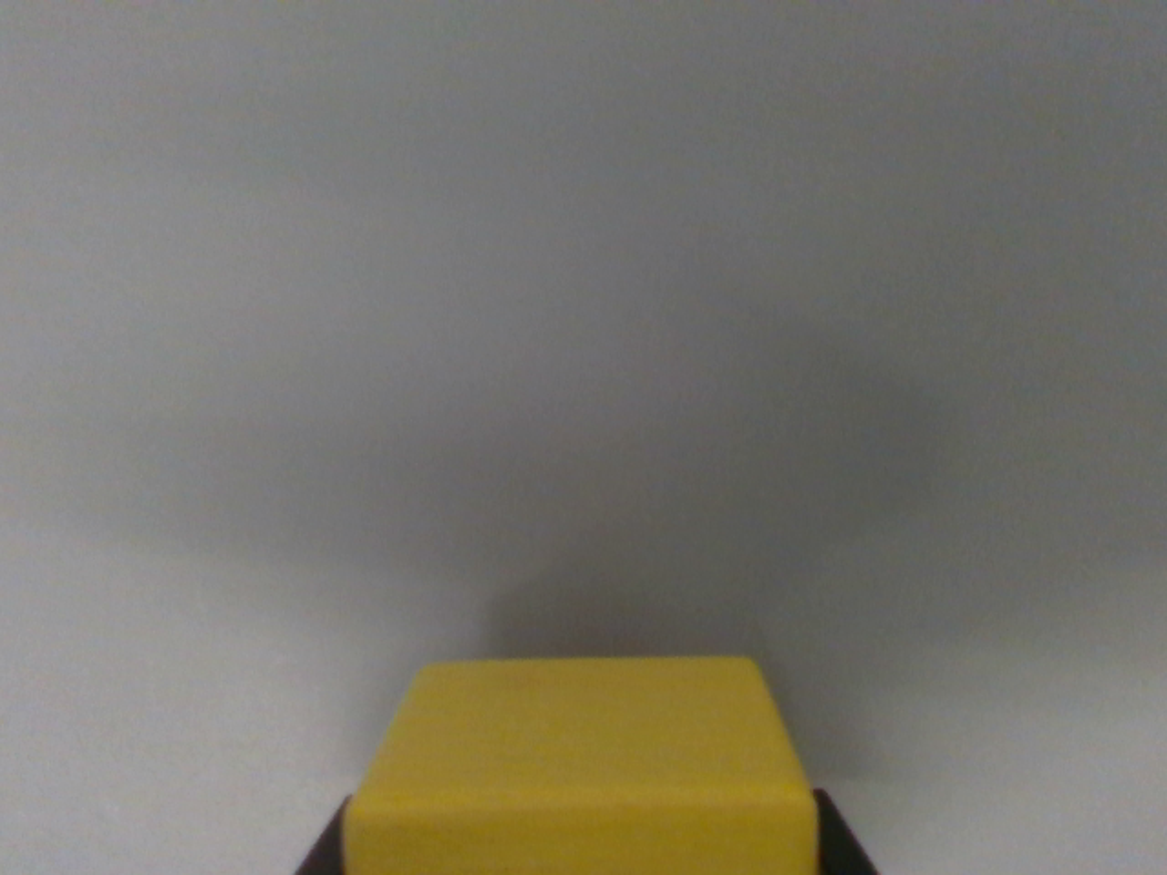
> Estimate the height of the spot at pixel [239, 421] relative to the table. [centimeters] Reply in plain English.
It's 0.0 centimeters up.
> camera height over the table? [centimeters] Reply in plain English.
It's 15.5 centimeters up.
